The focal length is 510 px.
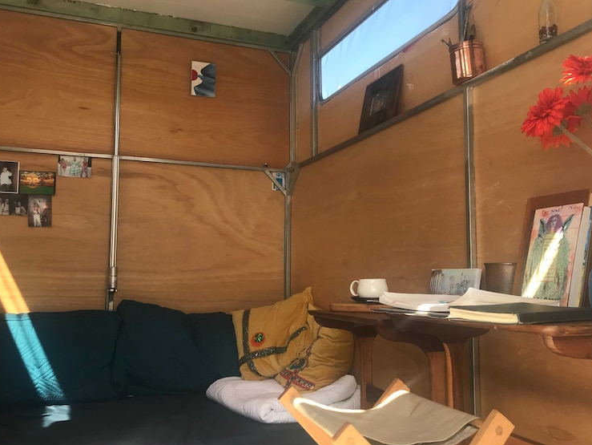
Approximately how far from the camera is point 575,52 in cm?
151

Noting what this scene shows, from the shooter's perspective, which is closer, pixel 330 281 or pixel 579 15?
pixel 579 15

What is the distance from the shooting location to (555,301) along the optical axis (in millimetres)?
1321

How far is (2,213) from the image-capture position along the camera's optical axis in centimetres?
288

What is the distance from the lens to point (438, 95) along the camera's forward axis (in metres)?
2.06

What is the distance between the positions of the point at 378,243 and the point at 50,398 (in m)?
1.79

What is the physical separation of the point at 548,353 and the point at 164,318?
2002 millimetres

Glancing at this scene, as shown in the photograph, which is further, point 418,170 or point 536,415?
point 418,170

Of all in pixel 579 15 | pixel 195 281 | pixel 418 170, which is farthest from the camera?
pixel 195 281

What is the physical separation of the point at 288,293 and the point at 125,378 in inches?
46.3

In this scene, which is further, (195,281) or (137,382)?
(195,281)

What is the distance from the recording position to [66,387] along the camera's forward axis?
2.58 meters

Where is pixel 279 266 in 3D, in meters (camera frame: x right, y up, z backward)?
(-0.11, -0.30, -3.45)

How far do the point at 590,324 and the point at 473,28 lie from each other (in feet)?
4.07

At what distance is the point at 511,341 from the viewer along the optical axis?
1.69 metres

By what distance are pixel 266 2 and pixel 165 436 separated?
8.10 feet

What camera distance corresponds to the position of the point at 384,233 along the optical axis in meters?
2.39

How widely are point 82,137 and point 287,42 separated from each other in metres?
1.51

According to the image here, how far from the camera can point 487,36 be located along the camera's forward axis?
186 cm

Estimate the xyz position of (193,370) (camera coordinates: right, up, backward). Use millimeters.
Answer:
(-557, -805, -2787)

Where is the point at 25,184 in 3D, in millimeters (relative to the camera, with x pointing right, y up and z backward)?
(-1541, 219, -2931)

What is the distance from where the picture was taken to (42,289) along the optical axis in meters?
2.92

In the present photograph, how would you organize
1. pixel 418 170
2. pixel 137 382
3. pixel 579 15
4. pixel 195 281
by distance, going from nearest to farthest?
pixel 579 15 < pixel 418 170 < pixel 137 382 < pixel 195 281
